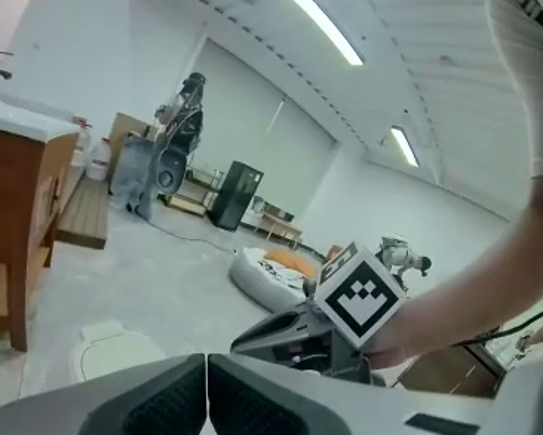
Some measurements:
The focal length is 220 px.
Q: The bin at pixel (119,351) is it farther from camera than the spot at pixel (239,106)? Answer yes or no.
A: No.
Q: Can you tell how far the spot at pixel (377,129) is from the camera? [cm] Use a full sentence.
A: Relative to the camera, the spot at pixel (377,129) sits at a depth of 446.6 cm.
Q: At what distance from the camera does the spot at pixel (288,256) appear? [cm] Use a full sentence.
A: The spot at pixel (288,256) lies at roughly 244.2 cm from the camera.
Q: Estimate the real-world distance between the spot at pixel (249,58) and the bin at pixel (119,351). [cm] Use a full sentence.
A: distance from the spot at pixel (249,58) to the bin at pixel (119,351) is roughly 416.4 cm
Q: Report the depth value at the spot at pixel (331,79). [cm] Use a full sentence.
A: Relative to the camera, the spot at pixel (331,79) sits at a depth of 359.3 cm.
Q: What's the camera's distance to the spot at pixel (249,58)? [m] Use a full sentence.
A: The spot at pixel (249,58) sits 3.363 m from the camera.
